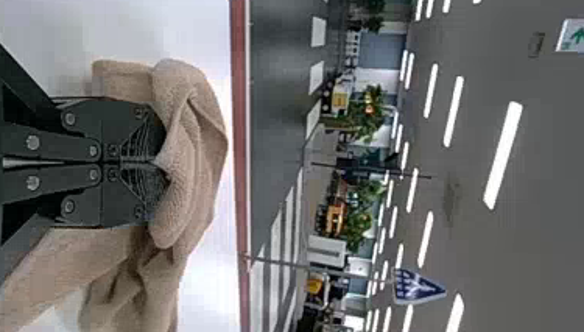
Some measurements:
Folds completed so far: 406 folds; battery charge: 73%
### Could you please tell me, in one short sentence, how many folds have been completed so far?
So far, 406 folds have been completed.

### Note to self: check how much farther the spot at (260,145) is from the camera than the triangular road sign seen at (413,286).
2 ft

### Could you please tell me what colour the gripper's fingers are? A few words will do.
Black or dark grey

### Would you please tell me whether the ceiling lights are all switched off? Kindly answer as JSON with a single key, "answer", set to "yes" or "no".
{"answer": "no"}

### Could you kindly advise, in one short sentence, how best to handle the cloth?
Pinch a fold of it firmly and lift slowly so that it doesn't slip or snag.

